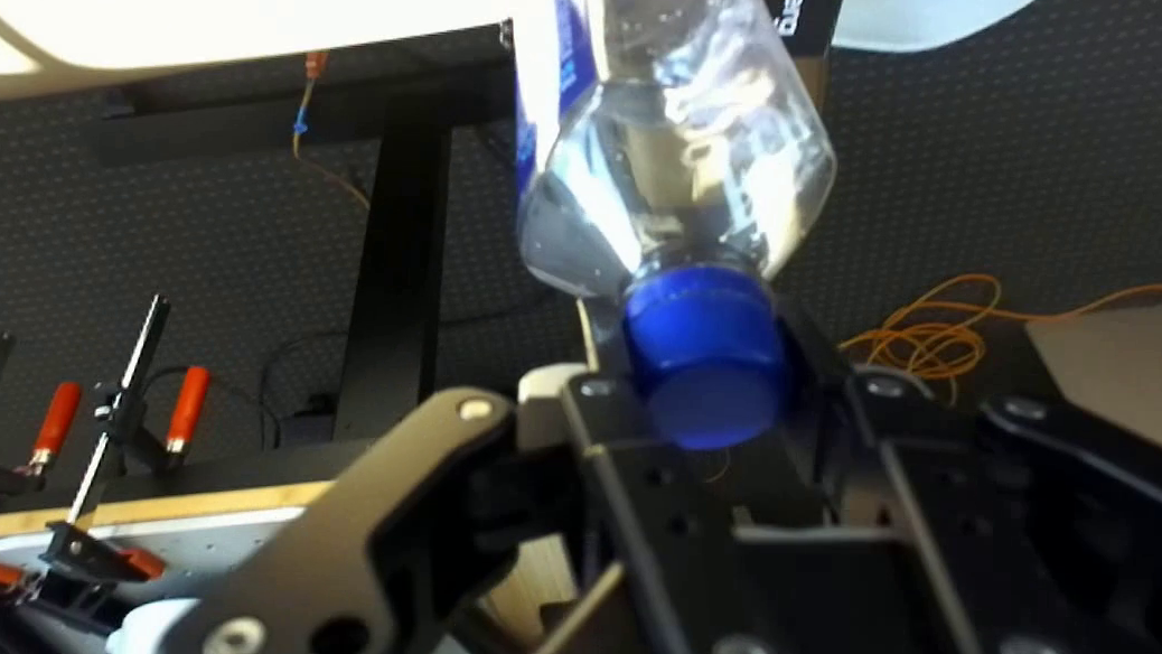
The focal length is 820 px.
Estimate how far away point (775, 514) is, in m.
2.191
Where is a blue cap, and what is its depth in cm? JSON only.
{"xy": [708, 356], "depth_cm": 14.7}
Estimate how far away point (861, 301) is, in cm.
161.8
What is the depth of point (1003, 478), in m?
0.117
